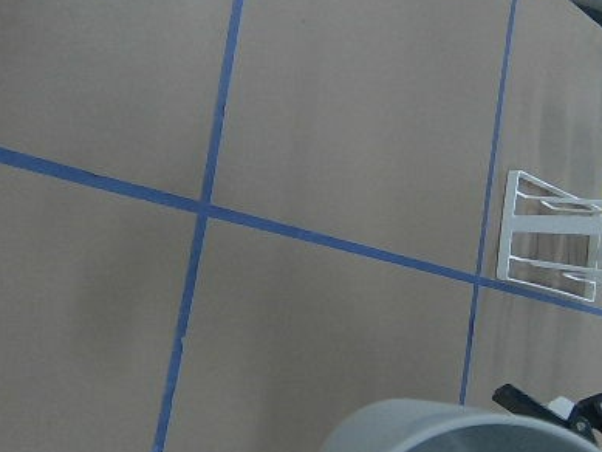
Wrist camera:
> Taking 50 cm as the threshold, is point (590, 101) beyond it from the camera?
Yes.
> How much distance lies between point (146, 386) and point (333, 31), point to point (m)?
0.35 m.
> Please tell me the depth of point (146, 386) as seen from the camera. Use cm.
53 cm.
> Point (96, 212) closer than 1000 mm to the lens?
Yes.
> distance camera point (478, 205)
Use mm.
829 mm.
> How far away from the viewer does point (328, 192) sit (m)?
0.66 m.
